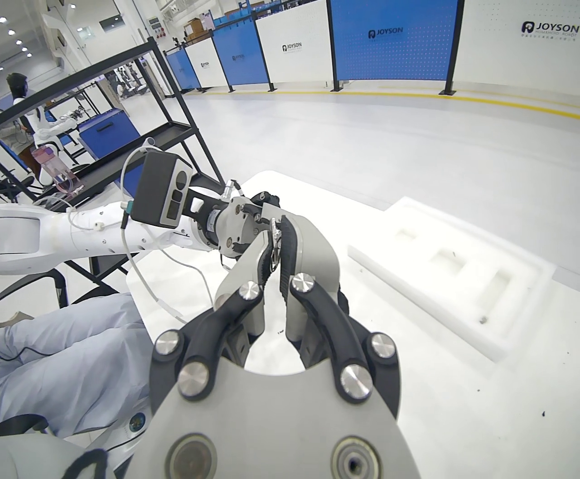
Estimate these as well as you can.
the surface at (305, 12) observed depth (feet): 9.7
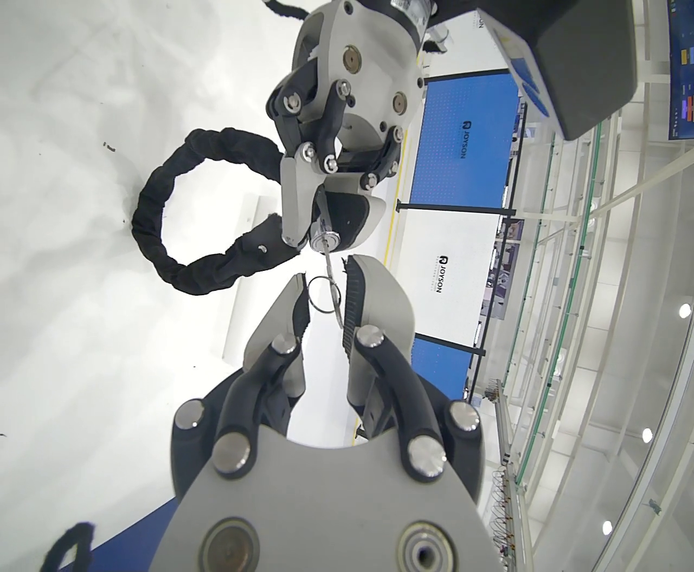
the surface at (494, 366) observed depth (feet): 18.2
